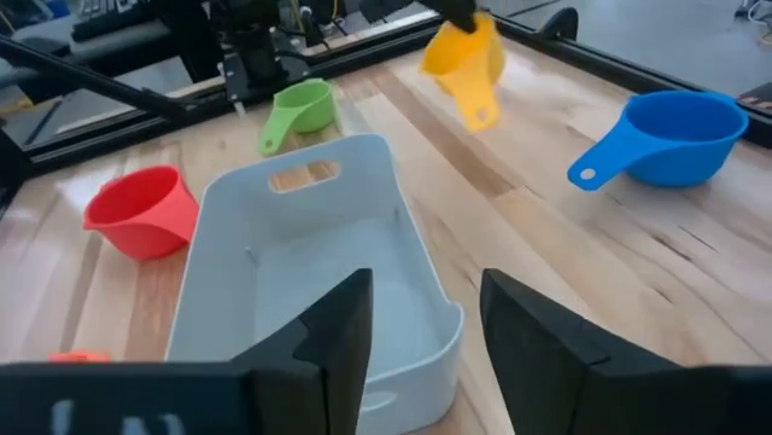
Question: Which side of the red cup at pixel (148, 222), left or right as the camera sees it, would you poke so that it slides closer to the light blue cup at pixel (660, 116)?
Answer: left

Question: Taking error as where the robot ended minus where it should be, in image x increasing rightward: if it should be at the light blue cup at pixel (660, 116) but ended at the red cup at pixel (148, 222), is the error negative or positive?
Answer: negative

